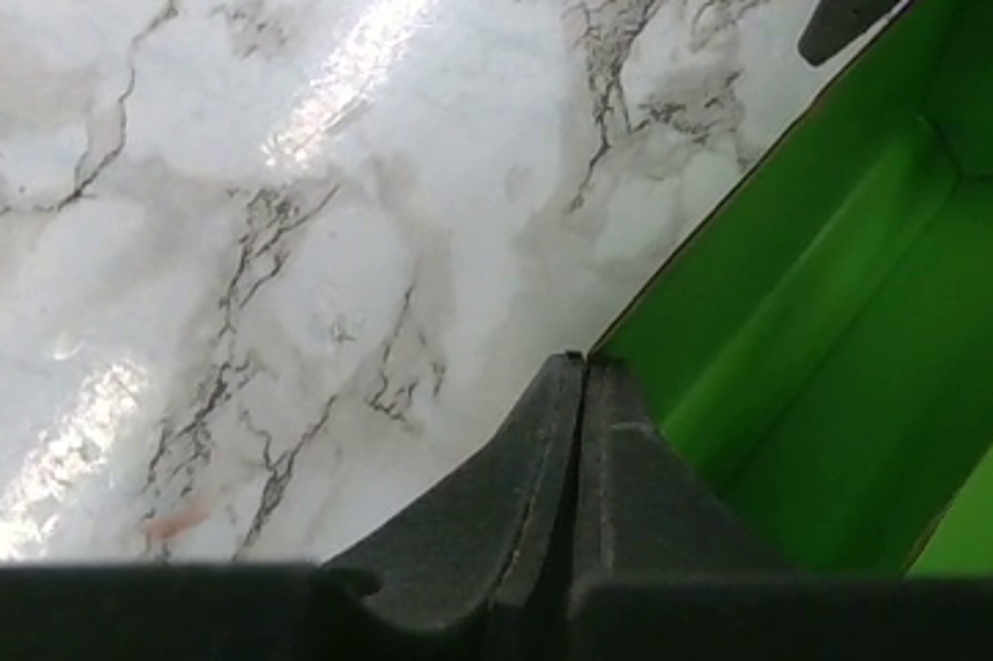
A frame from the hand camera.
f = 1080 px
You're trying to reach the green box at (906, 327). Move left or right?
Right
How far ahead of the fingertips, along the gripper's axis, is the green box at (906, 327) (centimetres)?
5.6 centimetres
